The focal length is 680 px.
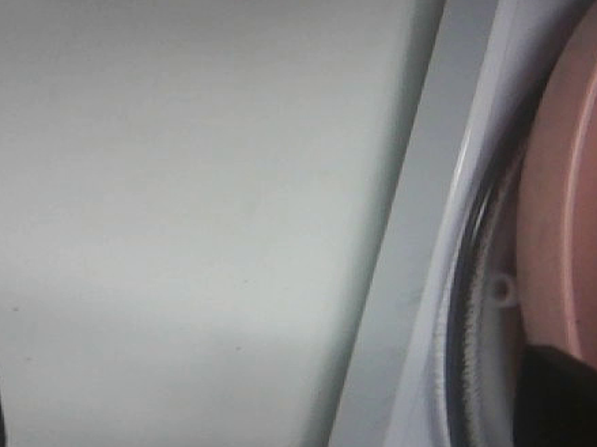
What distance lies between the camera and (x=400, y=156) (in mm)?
266

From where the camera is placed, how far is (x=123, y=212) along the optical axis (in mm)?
218

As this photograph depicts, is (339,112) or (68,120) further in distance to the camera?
(339,112)

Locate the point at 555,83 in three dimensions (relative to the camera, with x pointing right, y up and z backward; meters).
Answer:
(0.076, 0.042, -0.210)

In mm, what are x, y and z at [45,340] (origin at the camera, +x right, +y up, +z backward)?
(-79, -37, -210)

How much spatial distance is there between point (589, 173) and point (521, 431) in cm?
14.5

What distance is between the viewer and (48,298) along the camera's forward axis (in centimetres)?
20.9

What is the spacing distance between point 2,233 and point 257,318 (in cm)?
9.2

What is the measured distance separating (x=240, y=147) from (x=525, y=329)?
0.108 metres

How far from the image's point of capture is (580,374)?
111 millimetres

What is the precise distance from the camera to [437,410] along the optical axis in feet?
0.722

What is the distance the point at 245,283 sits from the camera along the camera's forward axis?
0.791ft

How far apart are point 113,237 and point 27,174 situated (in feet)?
0.108

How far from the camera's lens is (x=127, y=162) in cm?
21.7

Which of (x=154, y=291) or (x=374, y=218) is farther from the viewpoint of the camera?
(x=374, y=218)

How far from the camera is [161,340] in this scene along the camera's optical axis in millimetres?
228

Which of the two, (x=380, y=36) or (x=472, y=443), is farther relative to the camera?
(x=380, y=36)

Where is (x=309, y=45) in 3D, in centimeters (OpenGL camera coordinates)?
(0.4, 6.4, -24.4)

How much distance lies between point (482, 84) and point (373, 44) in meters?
0.050

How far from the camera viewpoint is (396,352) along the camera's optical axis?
0.218m

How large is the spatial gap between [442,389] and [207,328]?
80 mm
